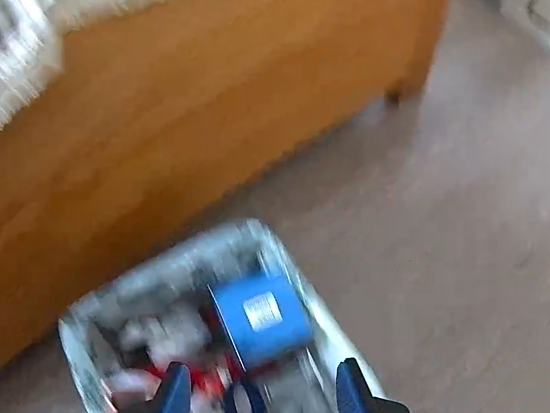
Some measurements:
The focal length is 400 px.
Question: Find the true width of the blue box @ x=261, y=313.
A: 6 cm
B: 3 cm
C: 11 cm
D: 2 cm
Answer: A: 6 cm

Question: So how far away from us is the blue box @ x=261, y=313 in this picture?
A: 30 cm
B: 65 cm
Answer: A: 30 cm

